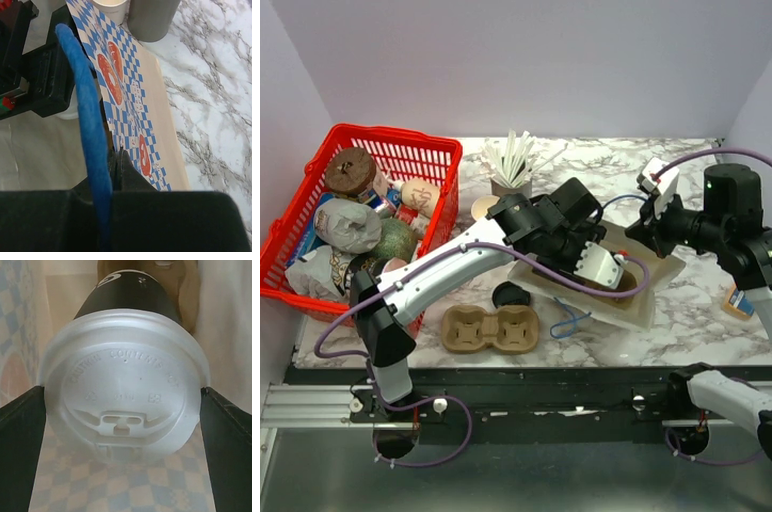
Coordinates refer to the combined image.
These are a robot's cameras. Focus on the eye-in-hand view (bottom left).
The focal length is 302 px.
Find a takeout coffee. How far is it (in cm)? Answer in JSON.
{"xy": [123, 370], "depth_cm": 12.9}
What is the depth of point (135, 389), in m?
0.134
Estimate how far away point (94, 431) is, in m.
0.146
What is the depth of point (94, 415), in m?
0.142
